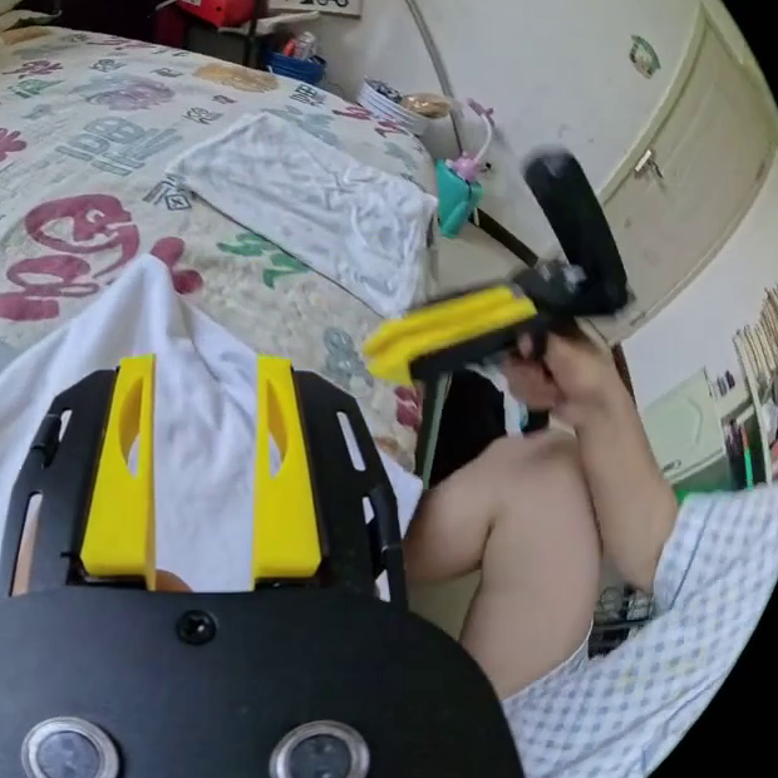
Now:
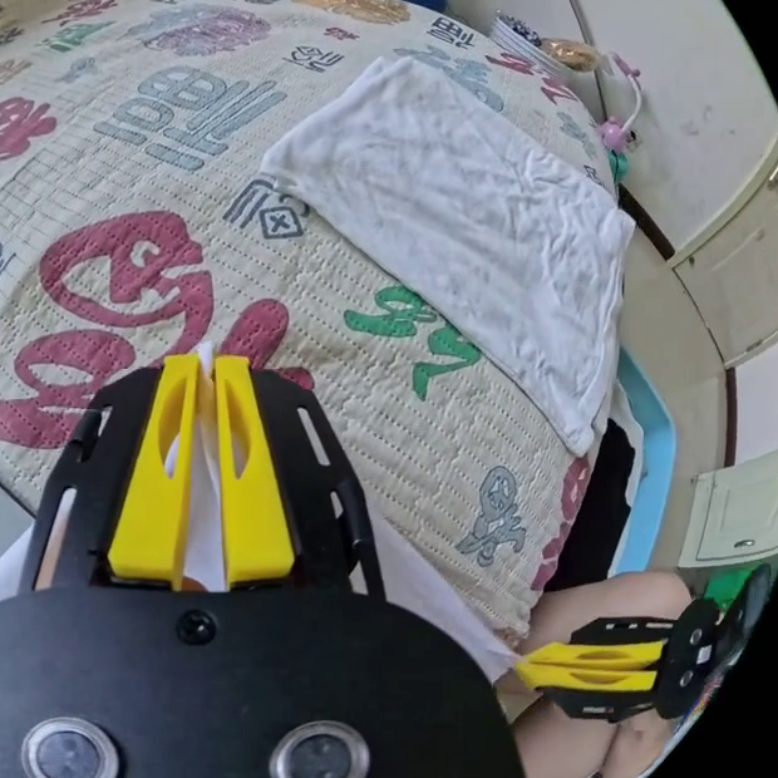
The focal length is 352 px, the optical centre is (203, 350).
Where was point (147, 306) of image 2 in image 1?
[98, 242]
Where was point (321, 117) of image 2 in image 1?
[203, 145]
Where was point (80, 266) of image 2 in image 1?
[53, 222]
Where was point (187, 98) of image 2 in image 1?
[118, 136]
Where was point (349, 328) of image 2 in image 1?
[220, 250]
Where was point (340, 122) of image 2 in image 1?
[215, 148]
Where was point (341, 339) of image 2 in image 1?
[216, 255]
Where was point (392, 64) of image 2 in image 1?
[254, 117]
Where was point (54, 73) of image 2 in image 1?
[21, 112]
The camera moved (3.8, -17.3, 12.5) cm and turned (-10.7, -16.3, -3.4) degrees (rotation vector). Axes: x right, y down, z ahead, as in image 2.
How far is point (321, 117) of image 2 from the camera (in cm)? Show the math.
In image 1: (203, 145)
Lens distortion: too large to triangulate
Depth by eye ≈ 26.3 cm
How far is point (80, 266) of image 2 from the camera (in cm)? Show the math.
In image 1: (53, 222)
Lens distortion: too large to triangulate
Depth by eye ≈ 27.1 cm
